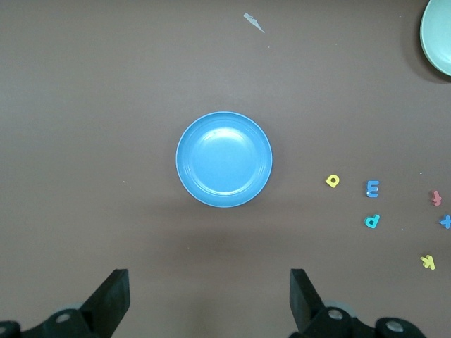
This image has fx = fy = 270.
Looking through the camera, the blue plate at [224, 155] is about 57.7 centimetres away.
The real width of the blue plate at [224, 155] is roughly 19.4 centimetres.
